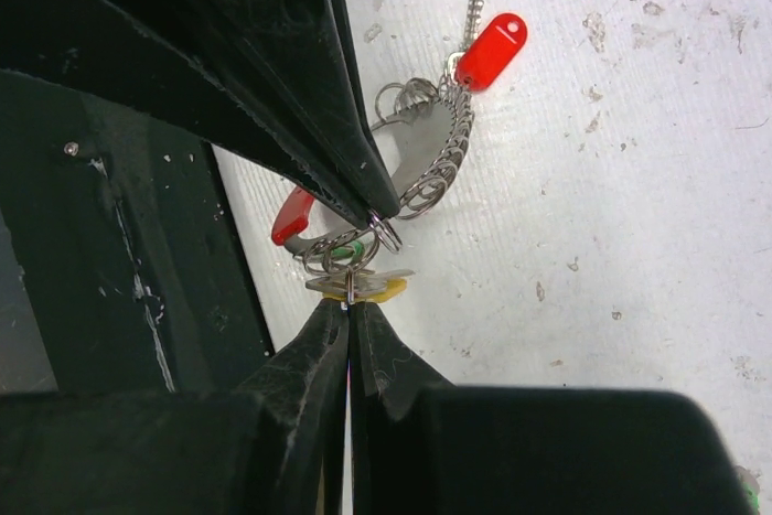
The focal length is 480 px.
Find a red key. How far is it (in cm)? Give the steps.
Pixel: (502, 40)
Edges: (477, 40), (506, 64)
Apparent size = sqrt((506 - 477)^2 + (64 - 40)^2) = 38 px
Actual size ≈ 2.1 cm
Distance from the camera = focal length * actual size / apparent size = 480 * 2.1 / 38 = 26.5 cm
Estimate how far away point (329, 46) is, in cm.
9.6
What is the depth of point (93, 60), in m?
0.077
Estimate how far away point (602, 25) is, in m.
0.262
